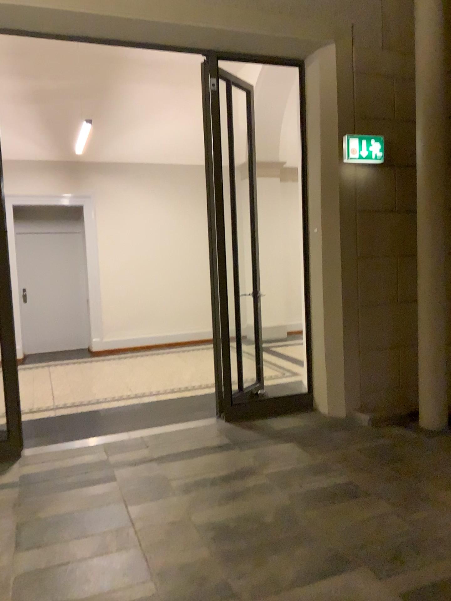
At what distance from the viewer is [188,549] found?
8.03 ft

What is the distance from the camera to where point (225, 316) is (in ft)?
14.2

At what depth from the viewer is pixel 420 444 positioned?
3670 mm

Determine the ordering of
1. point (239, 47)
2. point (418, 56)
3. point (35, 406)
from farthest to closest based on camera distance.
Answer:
point (35, 406), point (239, 47), point (418, 56)

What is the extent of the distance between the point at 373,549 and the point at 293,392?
2.36m

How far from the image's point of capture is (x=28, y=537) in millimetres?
2604

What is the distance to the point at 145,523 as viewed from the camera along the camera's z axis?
269 cm

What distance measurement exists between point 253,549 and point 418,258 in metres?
2.66

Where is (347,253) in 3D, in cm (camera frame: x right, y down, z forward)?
(106, -35, 430)

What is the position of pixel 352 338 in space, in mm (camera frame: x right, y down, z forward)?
(1115, 385, 4367)

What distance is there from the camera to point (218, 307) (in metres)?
4.33

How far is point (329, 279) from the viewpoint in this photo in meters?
4.32

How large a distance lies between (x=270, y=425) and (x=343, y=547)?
5.77 ft

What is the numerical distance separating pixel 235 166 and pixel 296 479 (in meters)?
2.84

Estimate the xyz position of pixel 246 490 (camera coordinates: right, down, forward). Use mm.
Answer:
(134, 1190, 3027)

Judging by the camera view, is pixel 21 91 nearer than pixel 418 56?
No

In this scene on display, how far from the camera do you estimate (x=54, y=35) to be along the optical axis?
12.0ft

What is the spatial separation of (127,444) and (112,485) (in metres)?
0.71

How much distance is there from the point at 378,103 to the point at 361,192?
0.78 metres

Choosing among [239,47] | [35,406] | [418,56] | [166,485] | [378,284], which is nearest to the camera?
[166,485]

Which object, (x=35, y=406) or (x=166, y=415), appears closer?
(x=166, y=415)

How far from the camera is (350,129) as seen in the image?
421cm

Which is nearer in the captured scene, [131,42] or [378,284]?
[131,42]
